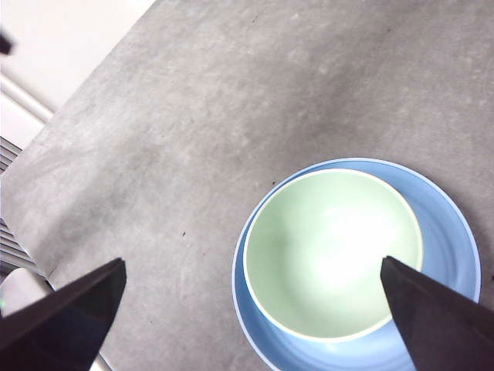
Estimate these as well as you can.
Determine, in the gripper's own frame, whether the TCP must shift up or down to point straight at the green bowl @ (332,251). down
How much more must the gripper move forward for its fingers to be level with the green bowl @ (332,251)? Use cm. around 17.2 cm
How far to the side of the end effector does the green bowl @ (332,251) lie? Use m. 0.072 m right
